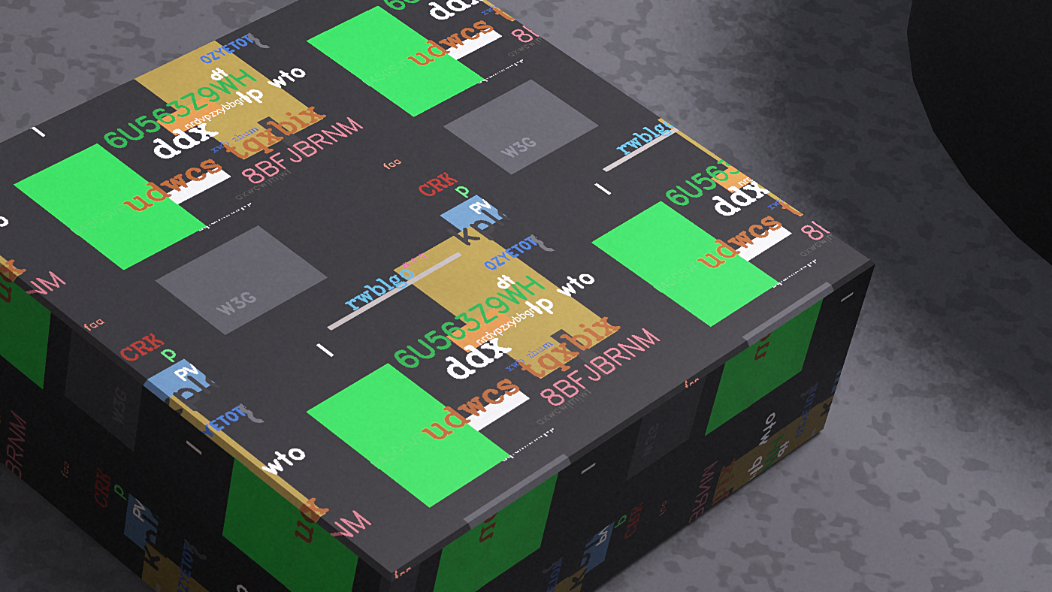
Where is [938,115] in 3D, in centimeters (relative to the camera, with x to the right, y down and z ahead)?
(8.3, -3.6, 65.6)

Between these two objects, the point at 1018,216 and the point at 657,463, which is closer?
the point at 657,463

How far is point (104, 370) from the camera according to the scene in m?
0.51

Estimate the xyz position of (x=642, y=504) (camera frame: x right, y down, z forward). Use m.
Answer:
(0.019, 0.034, 0.538)

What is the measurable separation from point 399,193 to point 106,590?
0.08 m

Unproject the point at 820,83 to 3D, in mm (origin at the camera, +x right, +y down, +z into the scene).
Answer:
(60, -43, 664)

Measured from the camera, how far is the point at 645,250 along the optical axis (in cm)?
54.8

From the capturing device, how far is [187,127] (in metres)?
0.55

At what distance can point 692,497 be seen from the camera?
0.55 metres

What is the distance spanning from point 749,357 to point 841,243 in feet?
0.11

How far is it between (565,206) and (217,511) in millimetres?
88

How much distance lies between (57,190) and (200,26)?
115 mm

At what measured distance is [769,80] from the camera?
2.172 feet

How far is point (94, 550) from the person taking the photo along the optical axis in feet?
1.74

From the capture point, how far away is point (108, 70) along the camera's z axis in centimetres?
62.7

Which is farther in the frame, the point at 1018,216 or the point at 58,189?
the point at 1018,216

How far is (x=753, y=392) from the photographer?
0.55 m

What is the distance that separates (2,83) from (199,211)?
98mm

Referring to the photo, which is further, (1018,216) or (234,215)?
(1018,216)

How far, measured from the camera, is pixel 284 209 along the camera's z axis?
1.772ft

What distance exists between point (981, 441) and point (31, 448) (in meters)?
0.17
